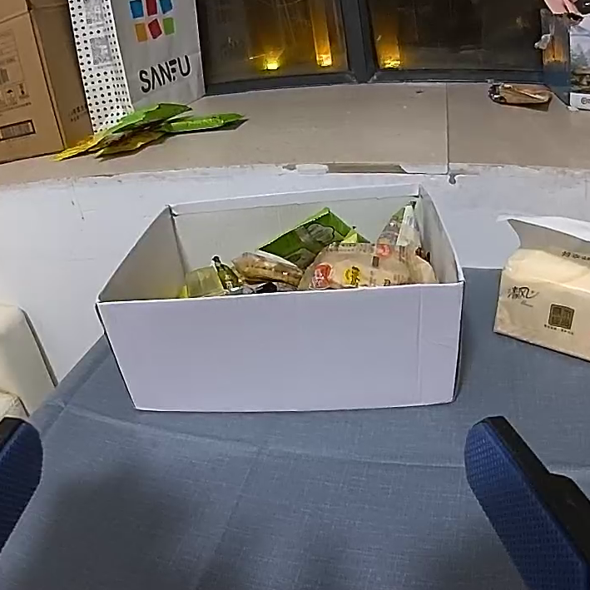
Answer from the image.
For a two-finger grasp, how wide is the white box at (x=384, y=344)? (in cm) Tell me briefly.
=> For the white box at (x=384, y=344), the width is 28.2cm.
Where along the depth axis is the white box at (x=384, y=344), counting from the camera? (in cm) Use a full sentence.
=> Measured from the camera, the white box at (x=384, y=344) is 37.7cm away.
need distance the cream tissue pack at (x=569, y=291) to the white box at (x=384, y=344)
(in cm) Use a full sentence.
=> The Euclidean distance from the cream tissue pack at (x=569, y=291) to the white box at (x=384, y=344) measures 18.2cm.
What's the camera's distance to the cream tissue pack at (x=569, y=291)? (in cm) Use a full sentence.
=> The cream tissue pack at (x=569, y=291) has a depth from the camera of 38.4cm.
